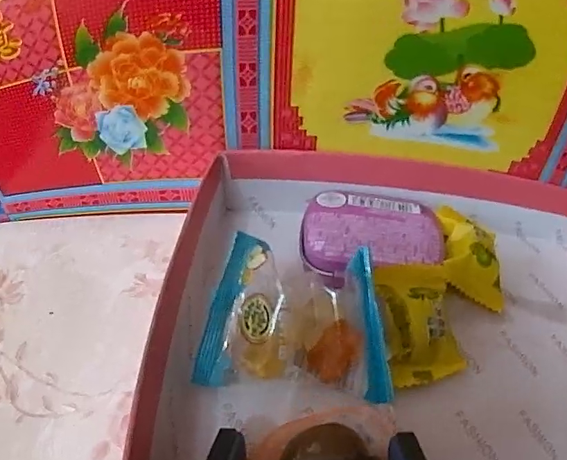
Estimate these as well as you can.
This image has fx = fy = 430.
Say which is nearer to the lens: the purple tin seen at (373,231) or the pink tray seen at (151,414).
The pink tray
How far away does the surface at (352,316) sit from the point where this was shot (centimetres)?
~13.2 cm
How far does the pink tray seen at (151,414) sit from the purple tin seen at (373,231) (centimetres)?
~10.7 cm
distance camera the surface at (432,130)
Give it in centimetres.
~17.2 cm
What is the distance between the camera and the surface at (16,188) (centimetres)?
~19.3 cm
